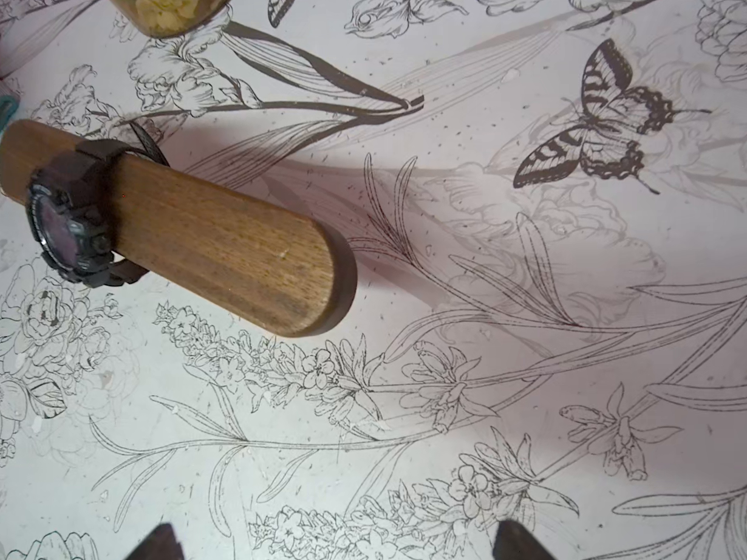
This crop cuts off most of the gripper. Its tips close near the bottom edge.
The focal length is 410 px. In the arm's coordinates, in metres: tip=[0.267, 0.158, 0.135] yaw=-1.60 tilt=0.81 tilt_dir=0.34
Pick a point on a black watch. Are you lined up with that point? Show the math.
Black watch: pixel (68, 211)
Going straight down, the gripper lands at: (426, 489)
Offset right in the picture ≈ -0.147 m
Offset up in the picture ≈ 0.120 m
Picture right, in the arm's axes = (cos(yaw), sin(yaw)) = (cos(-1.60), sin(-1.60)) = (-0.029, -1.000)
Picture up, in the arm's axes = (-sin(yaw), cos(yaw)) = (1.000, -0.029)
Move = offset right × picture right + offset up × picture up = -0.147 × (-0.029, -1.000) + 0.120 × (1.000, -0.029) = (0.124, 0.144) m
Target = tip + move = (0.267, 0.158) + (0.124, 0.144) = (0.391, 0.302) m
Length of the move = √(0.124² + 0.144²) = 0.190 m
Lined up (within 0.02 m)? 0.190 ≥ 0.02, so no
